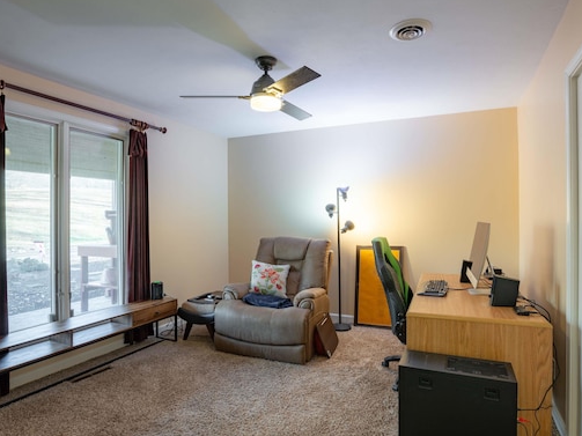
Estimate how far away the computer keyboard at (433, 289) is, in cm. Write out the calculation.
Opposite edges: (418, 293), (446, 294)
Real size ≈ 21.4 cm
Size in the image = √((446 − 418)² + (294 − 293)²) = 28 px
Focal length ≈ 350 px
Distance from the camera = focal length × real size / size in the image = 350 × 21.4 / 28 = 267.5 cm
